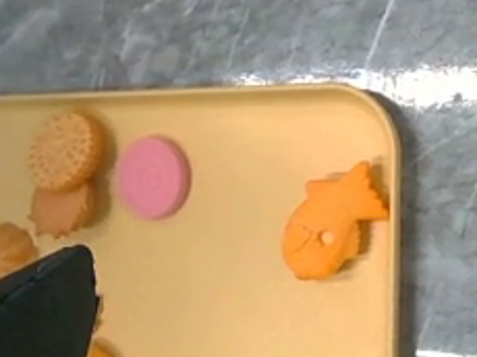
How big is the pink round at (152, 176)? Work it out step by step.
Physical size ≈ 4.3 cm
Edges: (152, 138), (152, 218)
Size in the image = 218 - 138 = 80 px
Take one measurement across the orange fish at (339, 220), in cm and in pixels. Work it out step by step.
Physical size ≈ 5.3 cm
Edges: (282, 245), (383, 202)
Size in the image = sqrt((383 - 282)^2 + (245 - 202)^2) = 110 px
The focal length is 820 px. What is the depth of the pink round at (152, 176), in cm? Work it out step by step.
Depth = focal length * physical size / size in the image = 820 * 4.3 / 80 = 44.1 cm
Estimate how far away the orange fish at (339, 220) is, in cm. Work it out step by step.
Depth = focal length * physical size / size in the image = 820 * 5.3 / 110 = 39.5 cm
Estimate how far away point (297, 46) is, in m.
0.41
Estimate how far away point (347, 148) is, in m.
0.40
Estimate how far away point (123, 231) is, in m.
0.45
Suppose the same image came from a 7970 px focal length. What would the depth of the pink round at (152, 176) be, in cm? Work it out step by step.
Depth = focal length * physical size / size in the image = 7970 * 4.3 / 80 = 428.4 cm
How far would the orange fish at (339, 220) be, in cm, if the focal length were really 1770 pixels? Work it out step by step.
Depth = focal length * physical size / size in the image = 1770 * 5.3 / 110 = 85.3 cm
